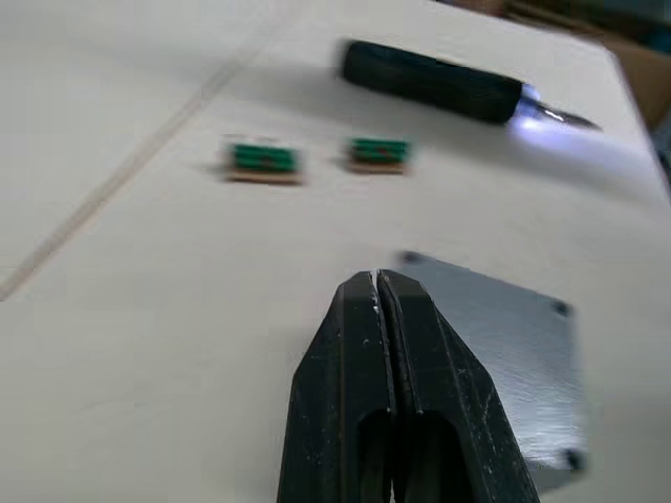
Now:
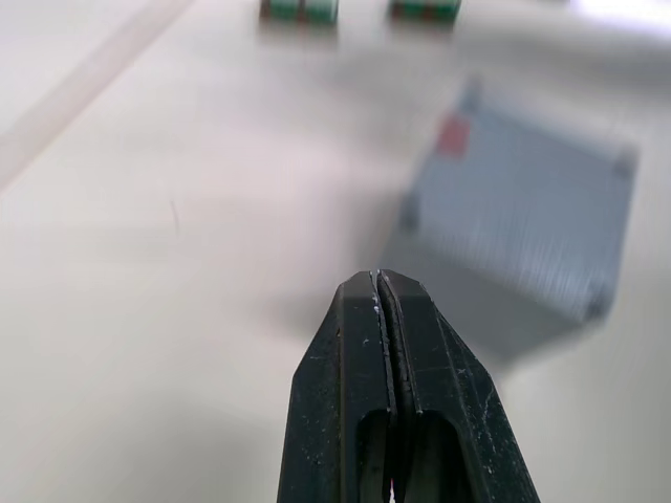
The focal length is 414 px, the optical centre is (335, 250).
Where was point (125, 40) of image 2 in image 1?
[91, 192]
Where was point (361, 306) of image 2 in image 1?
on the gripper
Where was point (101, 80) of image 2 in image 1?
[63, 236]
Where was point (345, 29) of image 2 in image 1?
[307, 177]
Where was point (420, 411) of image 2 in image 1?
on the gripper
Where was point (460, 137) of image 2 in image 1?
hidden
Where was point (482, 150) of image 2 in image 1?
hidden
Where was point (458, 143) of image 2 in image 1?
hidden
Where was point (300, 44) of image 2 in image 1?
[264, 192]
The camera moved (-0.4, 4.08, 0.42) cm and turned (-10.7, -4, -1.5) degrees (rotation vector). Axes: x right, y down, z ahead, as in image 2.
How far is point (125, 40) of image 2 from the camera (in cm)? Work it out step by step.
Match in image 1: (91, 192)
Lens distortion: small
Without the rotation = (91, 192) rotated by (10.7, 4, 1.5) degrees = (121, 108)
Disparity in y = 108 - 40 = 68 px
Pixels from centre = 108 - 250 = -142 px
Depth = (focal length * move down - pixels from centre * move ahead) / disparity = (414 * 4.08 - (-142) * 0.42) / 68 = (1689.12 - (-59.64)) / 68 = 1748.76 / 68 = 25.7 cm
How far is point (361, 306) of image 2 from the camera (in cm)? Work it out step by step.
Match in image 1: it moves with the camera, so can't triangulate
Estimated depth ≈ 7.4 cm
